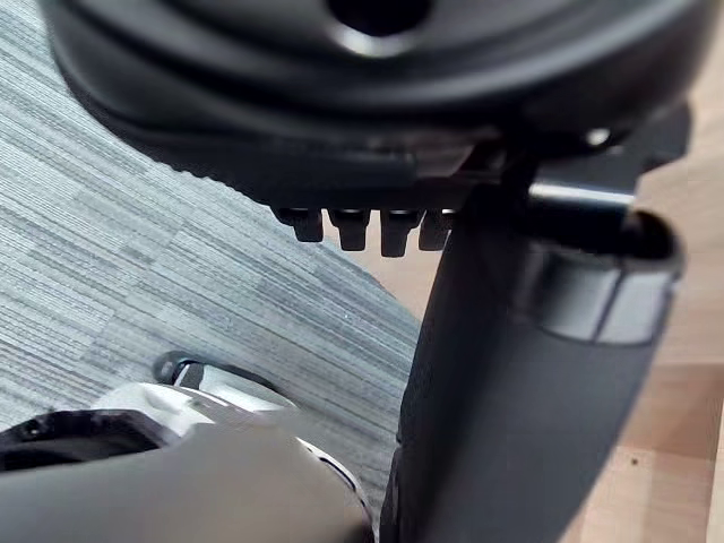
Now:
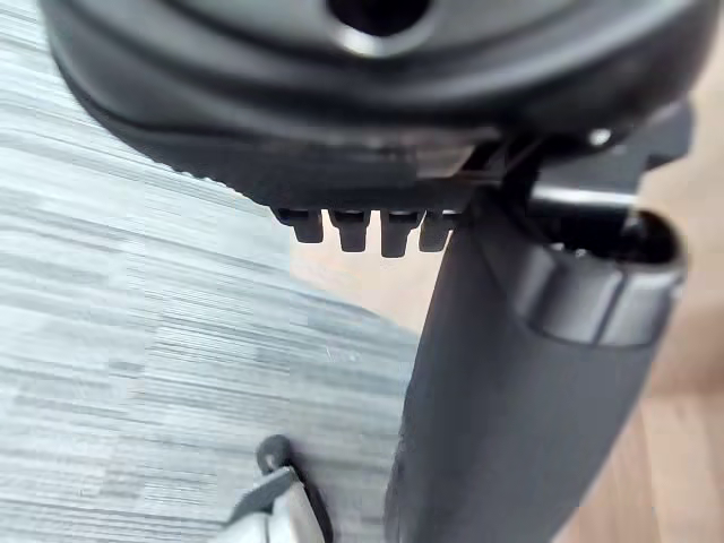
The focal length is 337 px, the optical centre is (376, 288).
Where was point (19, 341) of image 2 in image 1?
[49, 201]
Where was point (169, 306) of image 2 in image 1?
[191, 213]
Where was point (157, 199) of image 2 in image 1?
hidden
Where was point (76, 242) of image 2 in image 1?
hidden
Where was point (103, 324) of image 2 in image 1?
[128, 210]
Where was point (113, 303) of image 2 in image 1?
[142, 194]
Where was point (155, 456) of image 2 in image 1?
[140, 343]
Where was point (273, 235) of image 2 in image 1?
hidden
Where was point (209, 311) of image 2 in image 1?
[227, 230]
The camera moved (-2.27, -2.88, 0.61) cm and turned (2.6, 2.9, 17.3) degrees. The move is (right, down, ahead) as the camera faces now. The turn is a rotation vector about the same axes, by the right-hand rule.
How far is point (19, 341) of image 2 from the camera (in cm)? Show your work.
Same point in image 1: (49, 201)
Lens distortion: small
Without the rotation = (49, 201) rotated by (-2.6, -2.9, -17.3) degrees = (6, 321)
Parallax in y = 321 - 341 = -20 px
Pixels from centre = 321 - 288 = 33 px
Depth = (focal length * move down - pixels from centre * move ahead) / parallax = (337 * (-2.88) - 33 * 0.61) / (-20) = (-970.56 - 20.13) / (-20) = -990.69 / (-20) = 49.5 cm
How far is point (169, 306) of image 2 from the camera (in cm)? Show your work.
Same point in image 1: (191, 213)
Lens distortion: small
Without the rotation = (191, 213) rotated by (-2.6, -2.9, -17.3) degrees = (157, 289)
Parallax in y = 289 - 306 = -17 px
Pixels from centre = 289 - 288 = 1 px
Depth = (focal length * move down - pixels from centre * move ahead) / parallax = (337 * (-2.88) - 1 * 0.61) / (-17) = (-970.56 - 0.61) / (-17) = -971.17 / (-17) = 57.1 cm
